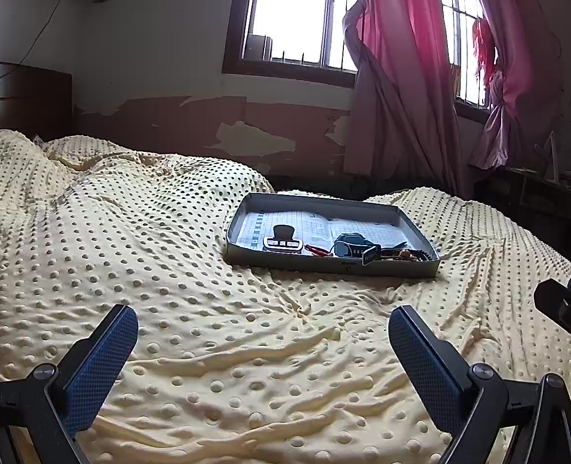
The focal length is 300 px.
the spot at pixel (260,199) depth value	0.650 meters
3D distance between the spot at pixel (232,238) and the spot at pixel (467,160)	1.433 meters
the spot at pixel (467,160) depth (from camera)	1.370 meters
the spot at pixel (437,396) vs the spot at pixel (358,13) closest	the spot at pixel (437,396)
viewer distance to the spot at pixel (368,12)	1.209 meters
